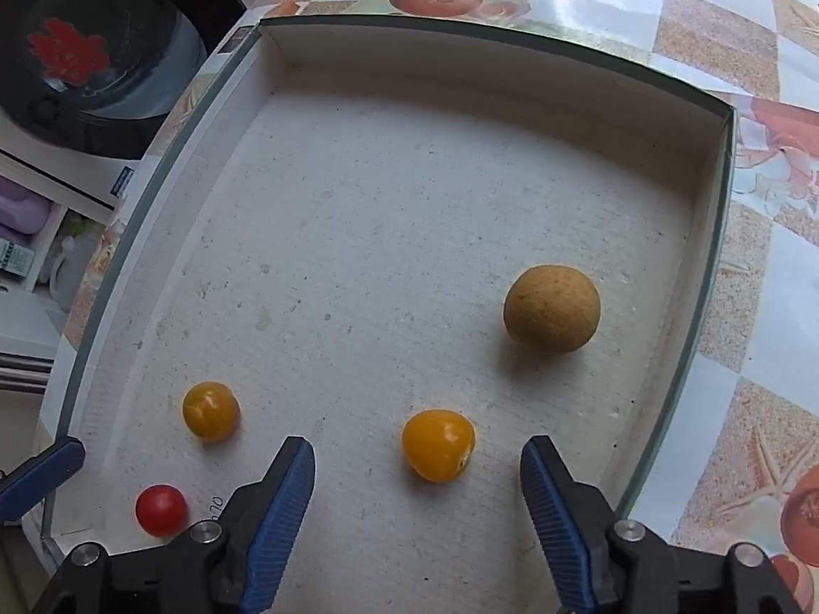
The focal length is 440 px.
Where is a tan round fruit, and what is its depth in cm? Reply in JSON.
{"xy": [550, 311], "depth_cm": 11.3}
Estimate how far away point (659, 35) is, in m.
0.144
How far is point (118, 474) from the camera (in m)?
0.176
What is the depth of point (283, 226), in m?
0.170
